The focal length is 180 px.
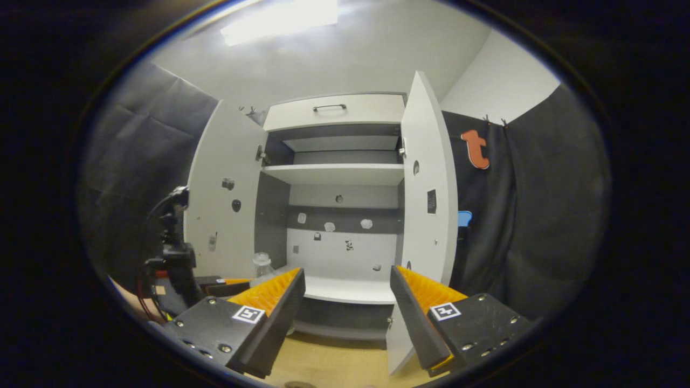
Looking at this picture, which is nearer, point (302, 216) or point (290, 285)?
point (290, 285)

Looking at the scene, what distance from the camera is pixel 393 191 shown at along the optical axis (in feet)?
2.333

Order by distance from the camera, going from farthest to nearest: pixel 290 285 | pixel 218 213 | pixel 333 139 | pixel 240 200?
pixel 333 139, pixel 240 200, pixel 218 213, pixel 290 285

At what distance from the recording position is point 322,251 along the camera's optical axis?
2.416 ft

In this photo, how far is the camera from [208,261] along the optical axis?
11.04 inches

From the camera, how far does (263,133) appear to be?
0.508m

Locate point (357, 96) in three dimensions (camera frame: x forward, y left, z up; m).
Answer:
(0.518, -0.042, 0.409)

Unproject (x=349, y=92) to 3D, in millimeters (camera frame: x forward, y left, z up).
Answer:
(532, -14, 441)

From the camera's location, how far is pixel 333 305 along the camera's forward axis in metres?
0.663

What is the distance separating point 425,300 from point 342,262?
0.681 m

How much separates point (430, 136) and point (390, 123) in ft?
0.933

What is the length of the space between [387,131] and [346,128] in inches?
5.44

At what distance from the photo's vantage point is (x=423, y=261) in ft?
0.848

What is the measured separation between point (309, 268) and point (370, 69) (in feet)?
7.012

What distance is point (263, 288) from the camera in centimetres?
10.0

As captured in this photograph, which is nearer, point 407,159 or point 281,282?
point 281,282

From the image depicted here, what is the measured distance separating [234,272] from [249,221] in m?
0.186

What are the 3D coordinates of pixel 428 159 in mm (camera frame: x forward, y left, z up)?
(263, -140, 74)

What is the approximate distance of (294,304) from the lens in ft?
0.339

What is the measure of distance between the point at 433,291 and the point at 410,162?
0.356 meters

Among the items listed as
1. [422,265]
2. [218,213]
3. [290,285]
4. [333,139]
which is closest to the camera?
[290,285]

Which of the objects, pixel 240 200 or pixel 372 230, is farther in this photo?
pixel 372 230

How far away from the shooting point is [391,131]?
52.9 centimetres
